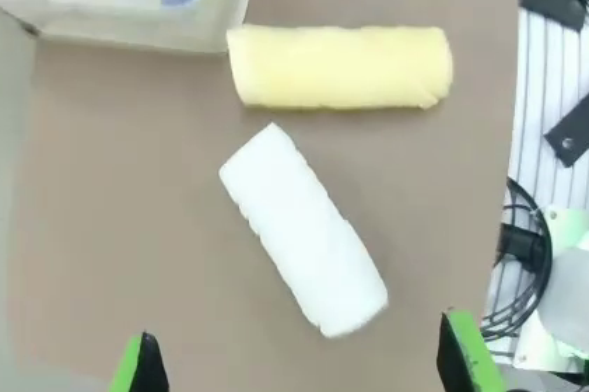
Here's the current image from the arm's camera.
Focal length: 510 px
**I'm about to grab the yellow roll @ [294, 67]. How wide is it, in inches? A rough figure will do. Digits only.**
3

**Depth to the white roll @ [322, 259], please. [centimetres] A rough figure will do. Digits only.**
48

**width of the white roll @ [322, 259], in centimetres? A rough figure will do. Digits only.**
8

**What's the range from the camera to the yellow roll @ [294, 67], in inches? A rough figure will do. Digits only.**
19

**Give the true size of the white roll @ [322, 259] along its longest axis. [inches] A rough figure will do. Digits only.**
8

